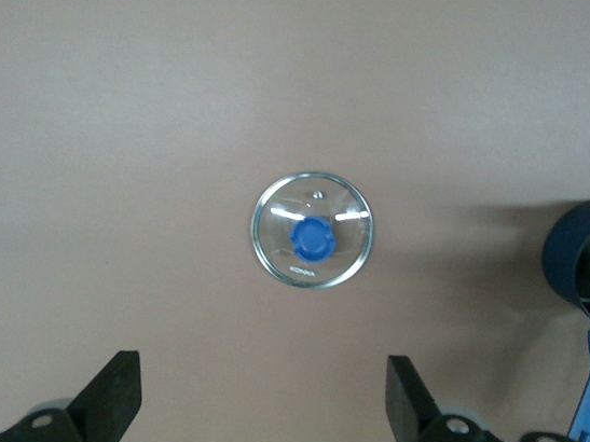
**Question:** Out of the point at (x=524, y=90) and the point at (x=142, y=376), which one is the farther away? Answer in JSON.
**Answer:** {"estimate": "point at (x=142, y=376)"}

**Question:** If you measured straight from the point at (x=366, y=32) to the point at (x=210, y=154) with a ruler, what would you get in millimetres? Answer in JSON.
**Answer:** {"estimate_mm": 266}

**Question:** What is the depth value of the point at (x=366, y=32) in millimetres? Answer in JSON.
**Answer:** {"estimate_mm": 553}

**Question:** Where along the depth axis is the point at (x=544, y=275), counting from the camera in millimetres? Answer in JSON.
**Answer:** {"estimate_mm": 607}

**Question:** Guess how far the point at (x=286, y=116) is from the lens. Use millimetres. Answer in JSON.
**Answer:** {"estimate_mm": 575}

